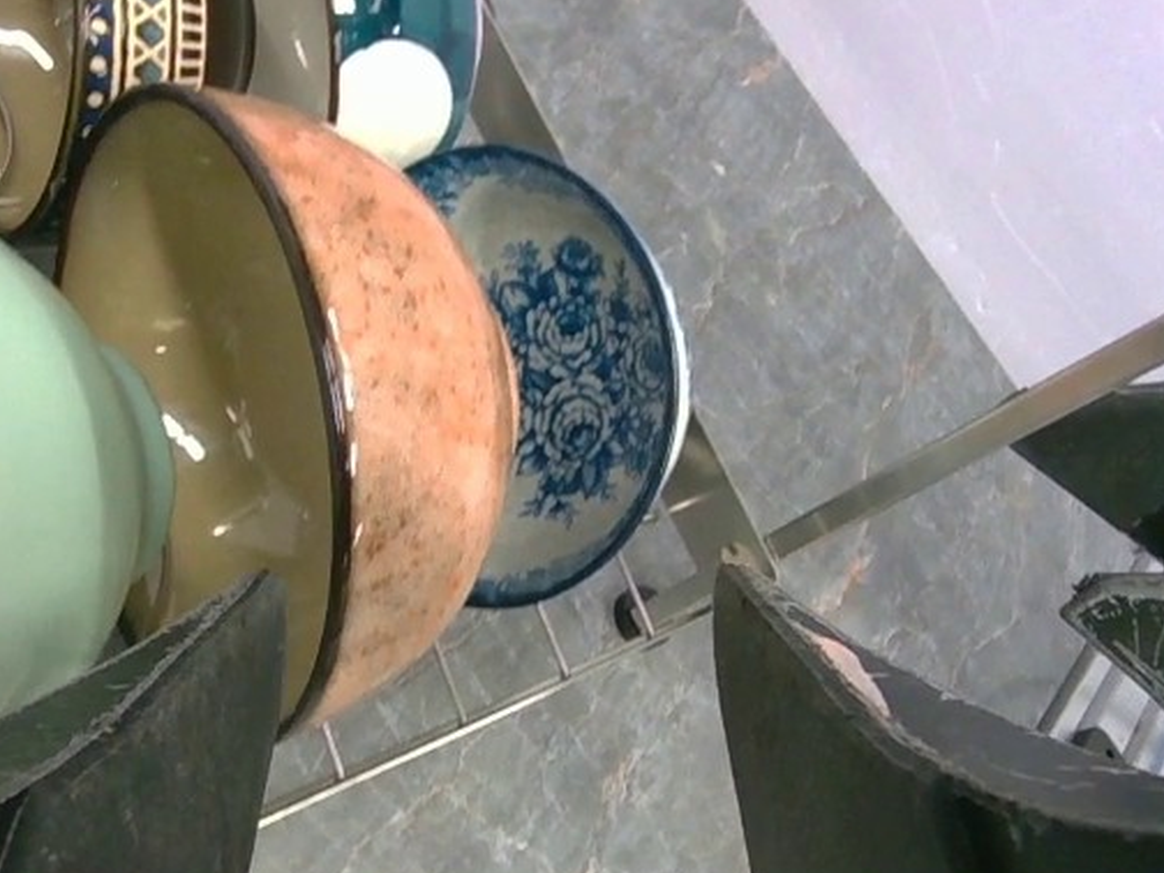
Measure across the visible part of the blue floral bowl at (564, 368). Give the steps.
True span ≈ 11.0 cm
Edge pixels: (531, 153), (592, 574)
Apparent span = sqrt((592 - 531)^2 + (574 - 153)^2) = 425 px
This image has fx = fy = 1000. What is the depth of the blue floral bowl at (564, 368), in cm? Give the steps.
Distance from the camera = focal length * true span / apparent span = 1000 * 11.0 / 425 = 25.9 cm
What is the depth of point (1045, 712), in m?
0.494
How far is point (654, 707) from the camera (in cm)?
36.4
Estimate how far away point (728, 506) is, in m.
0.323
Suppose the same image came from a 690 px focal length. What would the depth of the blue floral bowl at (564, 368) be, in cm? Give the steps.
Distance from the camera = focal length * true span / apparent span = 690 * 11.0 / 425 = 17.9 cm
